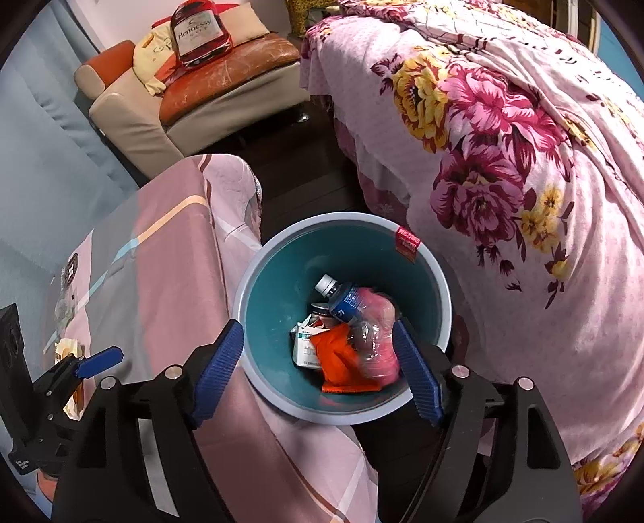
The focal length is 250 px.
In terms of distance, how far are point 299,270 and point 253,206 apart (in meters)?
0.243

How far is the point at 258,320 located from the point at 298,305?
12.4 cm

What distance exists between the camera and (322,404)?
242 millimetres

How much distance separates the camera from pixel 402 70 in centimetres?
22.9

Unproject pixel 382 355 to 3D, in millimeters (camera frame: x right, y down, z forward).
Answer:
(72, 108, 257)

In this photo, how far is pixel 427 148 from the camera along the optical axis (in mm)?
253

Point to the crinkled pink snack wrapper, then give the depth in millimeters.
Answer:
[375,338], 265 millimeters

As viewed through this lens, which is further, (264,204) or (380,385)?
(264,204)

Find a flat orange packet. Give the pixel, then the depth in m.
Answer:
[342, 363], 0.281 m

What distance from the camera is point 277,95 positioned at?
0.880 metres

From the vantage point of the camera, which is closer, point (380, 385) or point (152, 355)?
point (152, 355)

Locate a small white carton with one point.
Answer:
[304, 347]

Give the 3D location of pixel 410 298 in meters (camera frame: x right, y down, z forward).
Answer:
(0.123, 0.052, 0.311)

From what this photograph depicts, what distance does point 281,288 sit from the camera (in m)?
0.352

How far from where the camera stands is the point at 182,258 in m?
0.251

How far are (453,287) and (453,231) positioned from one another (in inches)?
3.96

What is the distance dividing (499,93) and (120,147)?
4.137 ft

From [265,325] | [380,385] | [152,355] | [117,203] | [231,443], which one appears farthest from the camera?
[117,203]

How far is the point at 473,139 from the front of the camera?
0.178m

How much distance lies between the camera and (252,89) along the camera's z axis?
81.2 centimetres

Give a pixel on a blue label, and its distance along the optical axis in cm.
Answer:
[342, 299], 37.0 cm

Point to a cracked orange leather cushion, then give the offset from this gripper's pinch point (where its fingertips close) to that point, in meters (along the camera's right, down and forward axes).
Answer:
(224,84), offset (-0.372, -0.735, 0.623)
